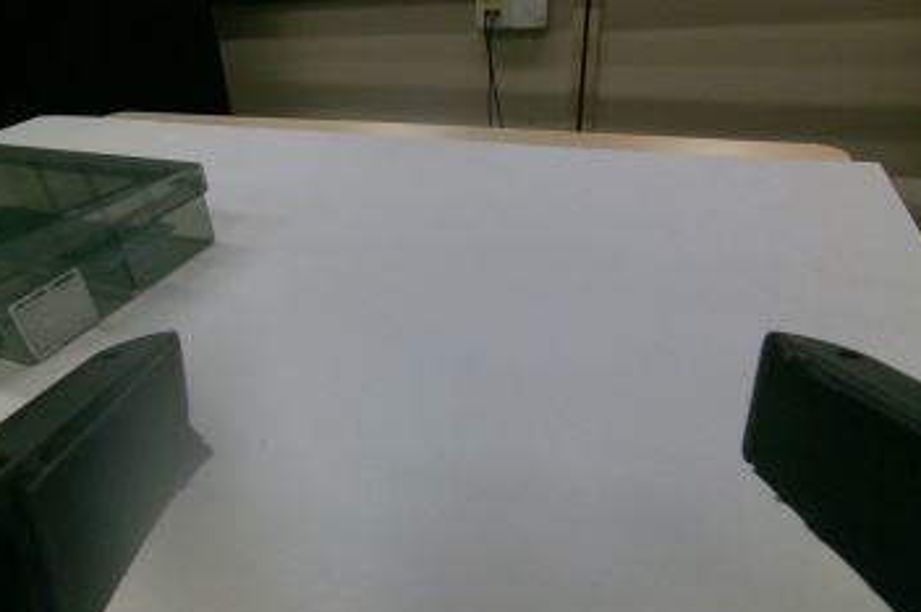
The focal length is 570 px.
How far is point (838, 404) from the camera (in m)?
0.074
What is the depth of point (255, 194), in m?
0.397
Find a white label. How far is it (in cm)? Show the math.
Location: (53, 315)
Edge pixels: (21, 335), (88, 295)
Apparent span = sqrt((88 - 21)**2 + (335 - 295)**2) = 78 px
Real span ~ 3.3 cm
Depth = focal length * real span / apparent span = 570 * 3.3 / 78 = 24.1 cm
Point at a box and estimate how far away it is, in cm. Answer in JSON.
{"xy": [77, 239], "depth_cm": 26.0}
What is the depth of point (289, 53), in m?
1.648
